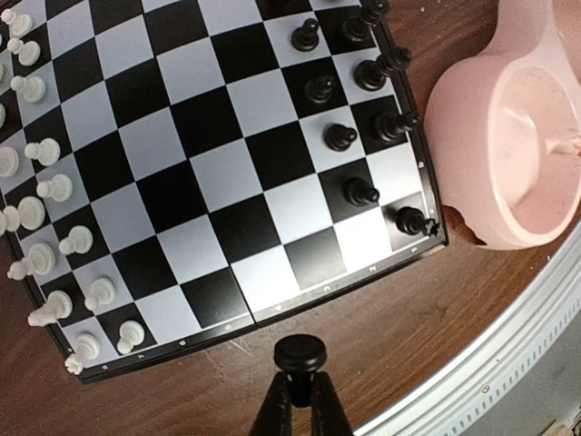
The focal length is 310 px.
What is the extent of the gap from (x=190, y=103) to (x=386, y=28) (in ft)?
0.421

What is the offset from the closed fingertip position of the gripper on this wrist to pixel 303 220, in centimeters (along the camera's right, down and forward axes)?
(0.1, -5.6, 7.9)

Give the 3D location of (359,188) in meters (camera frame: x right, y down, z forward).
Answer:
(0.034, -0.021, 0.167)

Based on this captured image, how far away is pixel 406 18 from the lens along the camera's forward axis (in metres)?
0.178

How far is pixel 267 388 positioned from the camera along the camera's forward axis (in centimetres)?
20.6

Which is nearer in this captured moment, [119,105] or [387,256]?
[119,105]

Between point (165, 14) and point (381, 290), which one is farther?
point (381, 290)

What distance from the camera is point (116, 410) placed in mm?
185

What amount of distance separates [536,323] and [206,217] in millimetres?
351

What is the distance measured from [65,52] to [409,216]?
0.235m

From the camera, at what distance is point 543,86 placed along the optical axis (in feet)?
0.551

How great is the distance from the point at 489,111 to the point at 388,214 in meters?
0.091

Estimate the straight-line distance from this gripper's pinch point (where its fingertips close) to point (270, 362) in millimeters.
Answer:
120

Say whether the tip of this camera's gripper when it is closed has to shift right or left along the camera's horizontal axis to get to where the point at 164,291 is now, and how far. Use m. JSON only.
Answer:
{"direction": "left", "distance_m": 0.079}

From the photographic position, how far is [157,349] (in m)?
0.168

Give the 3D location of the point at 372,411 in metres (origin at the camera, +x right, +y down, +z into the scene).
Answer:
(0.065, 0.164, 0.232)

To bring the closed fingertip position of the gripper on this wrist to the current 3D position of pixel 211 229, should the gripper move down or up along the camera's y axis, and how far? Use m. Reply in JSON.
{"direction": "up", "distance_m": 0.051}

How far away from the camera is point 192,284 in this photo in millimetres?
166

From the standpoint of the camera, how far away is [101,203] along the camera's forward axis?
0.147 metres

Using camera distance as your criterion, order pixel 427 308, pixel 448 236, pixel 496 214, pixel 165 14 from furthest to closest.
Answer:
1. pixel 427 308
2. pixel 448 236
3. pixel 496 214
4. pixel 165 14

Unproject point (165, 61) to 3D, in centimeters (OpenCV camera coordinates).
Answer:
(-7.4, -9.1, 14.1)

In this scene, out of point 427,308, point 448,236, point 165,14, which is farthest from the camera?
point 427,308

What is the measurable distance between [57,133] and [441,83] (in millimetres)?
252

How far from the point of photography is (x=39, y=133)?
13.0 cm

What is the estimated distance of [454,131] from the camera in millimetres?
171

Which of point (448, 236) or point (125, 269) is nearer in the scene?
point (125, 269)

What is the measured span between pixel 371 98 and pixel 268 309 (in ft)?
0.460
